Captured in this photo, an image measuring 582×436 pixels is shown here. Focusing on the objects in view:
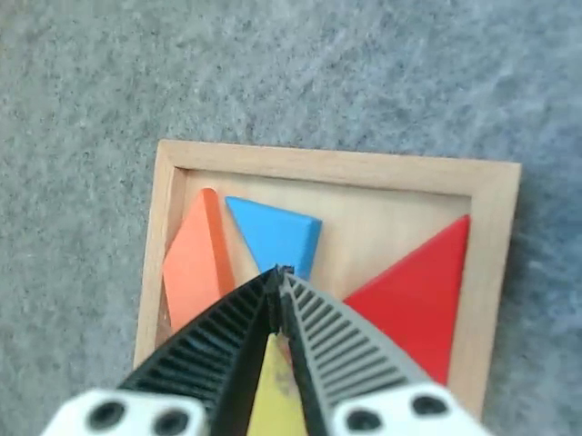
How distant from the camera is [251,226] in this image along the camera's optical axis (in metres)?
0.136

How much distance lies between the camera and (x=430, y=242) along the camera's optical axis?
11.0 centimetres

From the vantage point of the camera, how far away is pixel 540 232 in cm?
10.6

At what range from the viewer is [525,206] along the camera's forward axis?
108 millimetres

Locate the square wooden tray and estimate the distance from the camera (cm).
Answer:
(337, 167), 12.7 cm

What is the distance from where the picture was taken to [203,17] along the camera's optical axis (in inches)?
6.22

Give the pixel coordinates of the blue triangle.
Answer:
[276, 234]

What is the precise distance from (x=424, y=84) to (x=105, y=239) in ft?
0.467

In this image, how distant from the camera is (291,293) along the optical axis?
4.31 inches

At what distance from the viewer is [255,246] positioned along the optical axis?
0.135 meters

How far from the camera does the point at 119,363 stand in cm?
17.5

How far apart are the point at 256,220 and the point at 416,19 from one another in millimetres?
78

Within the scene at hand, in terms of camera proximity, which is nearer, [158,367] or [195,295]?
[158,367]

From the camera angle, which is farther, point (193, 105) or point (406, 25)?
point (193, 105)

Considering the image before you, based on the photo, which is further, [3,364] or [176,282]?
[3,364]

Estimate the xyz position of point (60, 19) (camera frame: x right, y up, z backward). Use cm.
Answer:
(-11.1, 9.6, -19.9)

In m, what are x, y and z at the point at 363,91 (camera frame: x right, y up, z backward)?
(0.023, 0.040, -0.128)

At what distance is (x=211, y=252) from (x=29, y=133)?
5.35 inches
